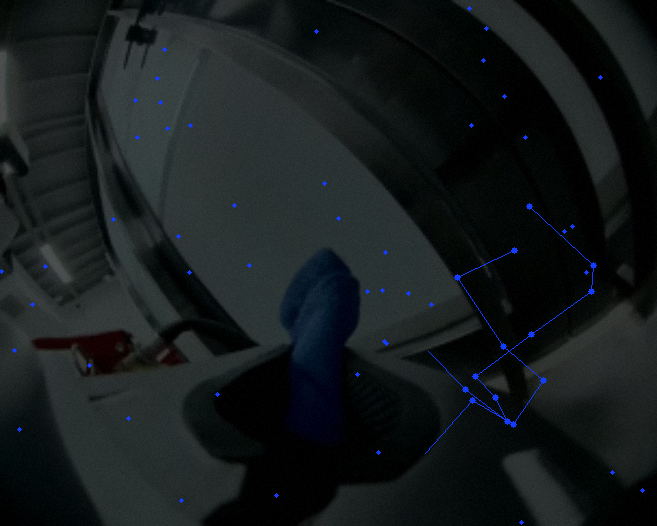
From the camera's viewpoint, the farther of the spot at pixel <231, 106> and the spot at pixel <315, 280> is the spot at pixel <231, 106>.
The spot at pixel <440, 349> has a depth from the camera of 25.2cm.
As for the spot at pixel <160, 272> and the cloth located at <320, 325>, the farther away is the spot at pixel <160, 272>.
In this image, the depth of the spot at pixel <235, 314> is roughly 49.1cm.
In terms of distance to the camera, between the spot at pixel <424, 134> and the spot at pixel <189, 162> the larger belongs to the spot at pixel <189, 162>.
